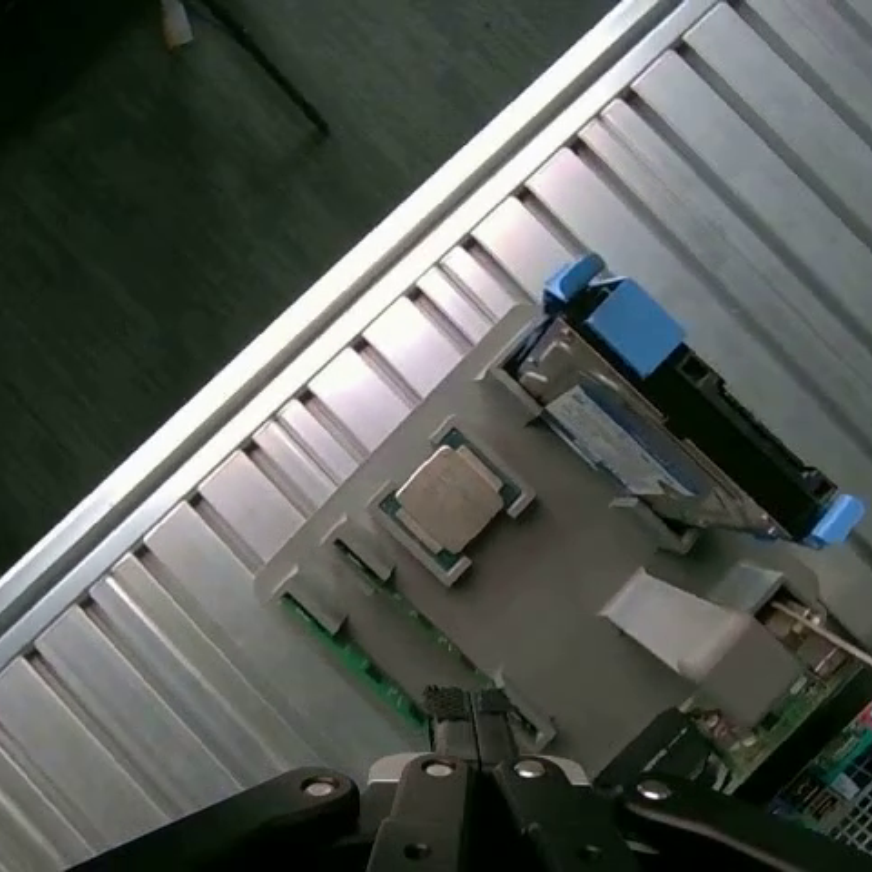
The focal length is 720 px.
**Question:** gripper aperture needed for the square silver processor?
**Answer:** Roughly 4.9 cm

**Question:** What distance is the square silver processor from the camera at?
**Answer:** Roughly 35.6 cm

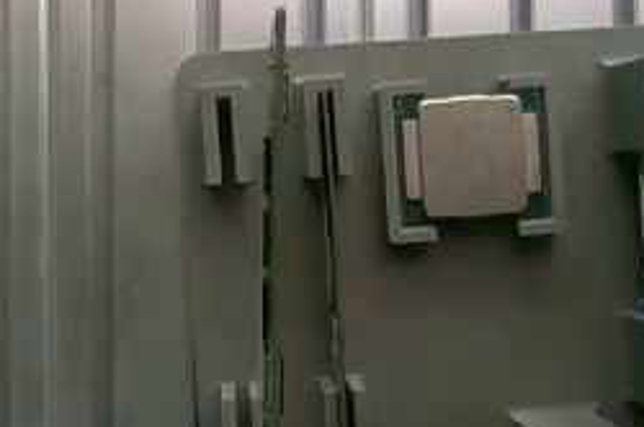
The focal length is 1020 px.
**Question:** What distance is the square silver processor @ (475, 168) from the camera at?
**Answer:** Roughly 36.6 cm

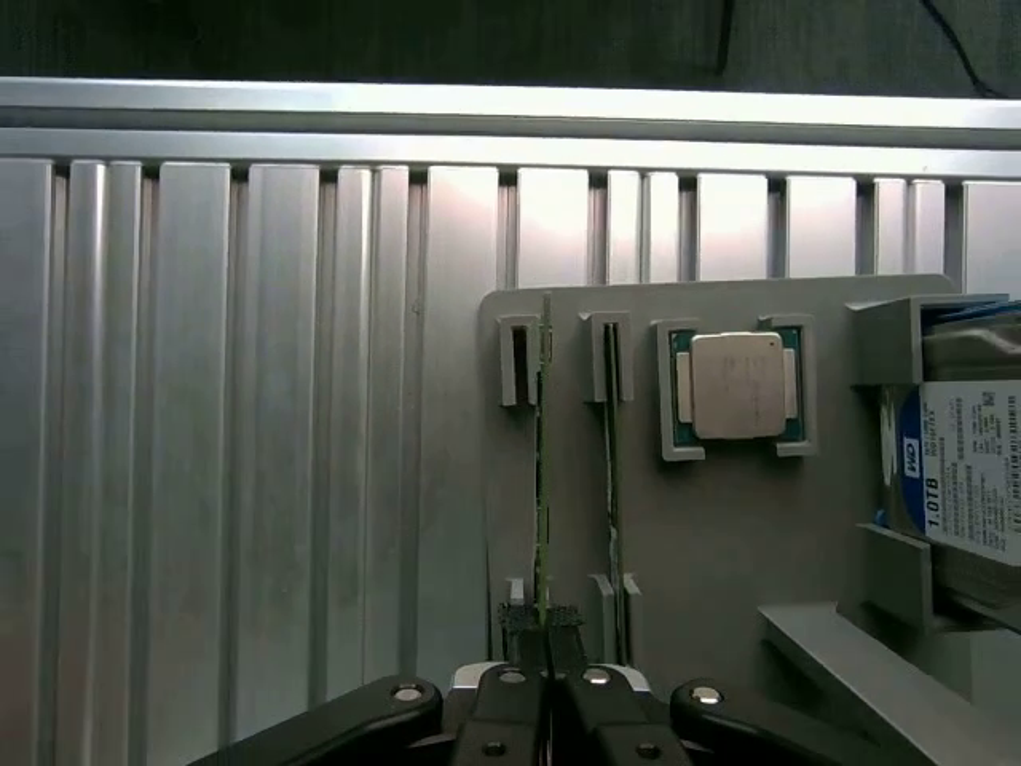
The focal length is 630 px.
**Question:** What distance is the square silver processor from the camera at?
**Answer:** Roughly 25.6 cm

